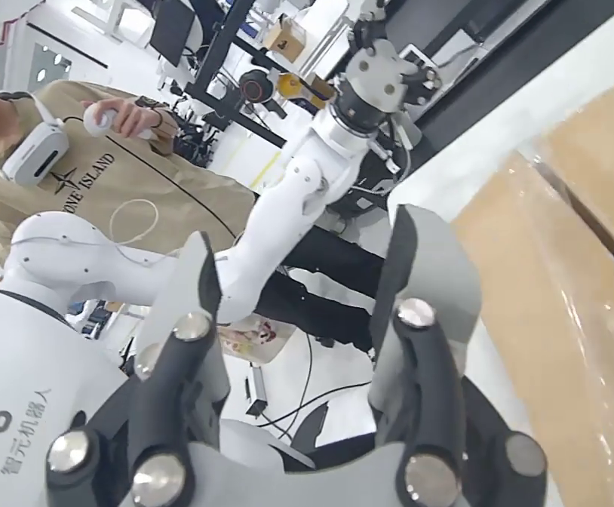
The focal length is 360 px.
Can you see whether point (308,163) or point (122,120) is farther from the camera? -> point (122,120)
What is the depth value of point (547,230), in mm? A rough figure will do. -> 307 millimeters
farther from camera: point (283,51) or point (522,246)? -> point (283,51)
Estimate the camera's range to point (437,406). Give it in mm. A rough figure will do. -> 67 millimeters
how far apart point (547,230) and point (308,163)
Give it in mm. A rough figure will do. -> 286 millimeters
What distance separates point (76,235) from the camera, in mm? A rough figure will do. -> 497 millimeters
